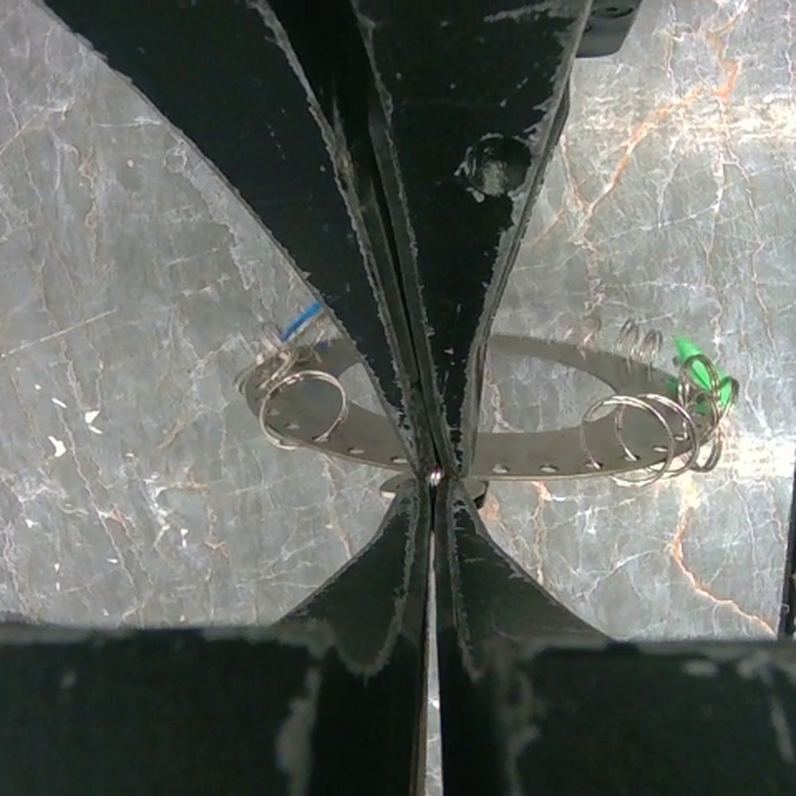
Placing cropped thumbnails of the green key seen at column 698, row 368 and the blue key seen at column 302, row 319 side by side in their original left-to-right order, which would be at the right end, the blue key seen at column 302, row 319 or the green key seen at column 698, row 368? The green key
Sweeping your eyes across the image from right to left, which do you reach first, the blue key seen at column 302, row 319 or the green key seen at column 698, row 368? The green key
